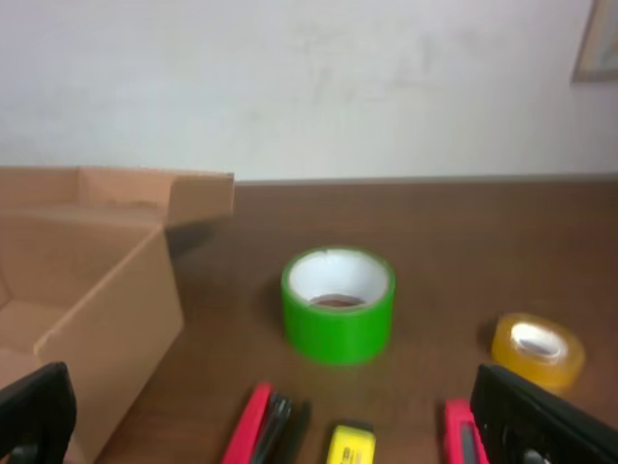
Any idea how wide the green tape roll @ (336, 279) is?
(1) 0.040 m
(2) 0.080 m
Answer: 2
